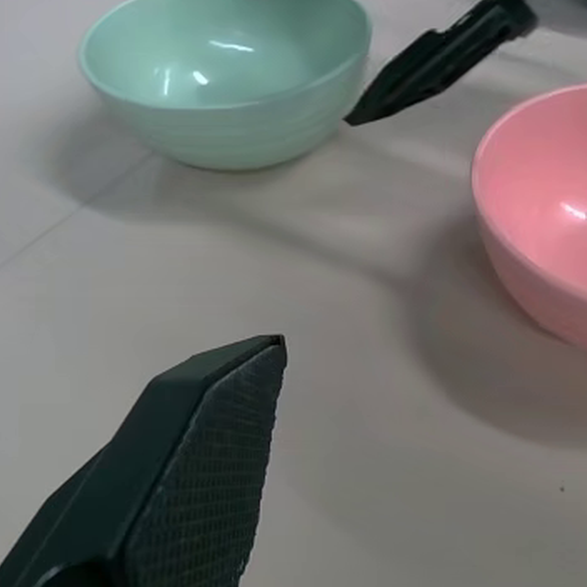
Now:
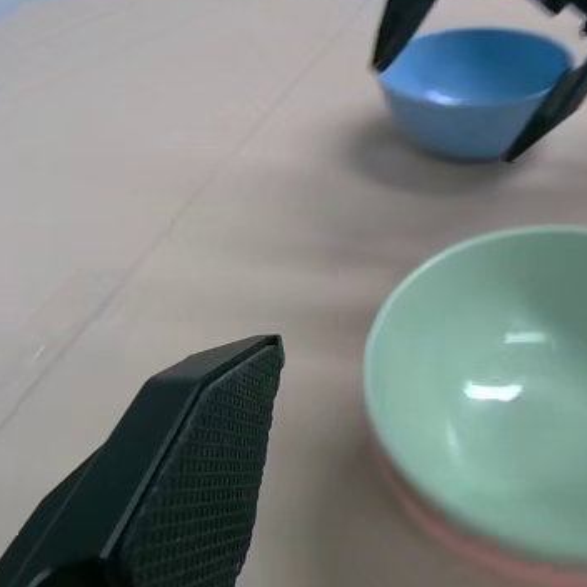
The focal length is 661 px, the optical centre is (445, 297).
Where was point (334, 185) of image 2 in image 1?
hidden
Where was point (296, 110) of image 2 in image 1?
out of view
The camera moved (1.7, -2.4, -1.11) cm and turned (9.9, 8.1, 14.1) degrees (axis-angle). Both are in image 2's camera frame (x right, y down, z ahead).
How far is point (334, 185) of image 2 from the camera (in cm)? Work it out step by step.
In image 1: hidden, so can't triangulate
Estimated depth ~ 42.3 cm
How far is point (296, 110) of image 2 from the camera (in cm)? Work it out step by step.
In image 1: out of view, so can't triangulate
Estimated depth ~ 51.1 cm
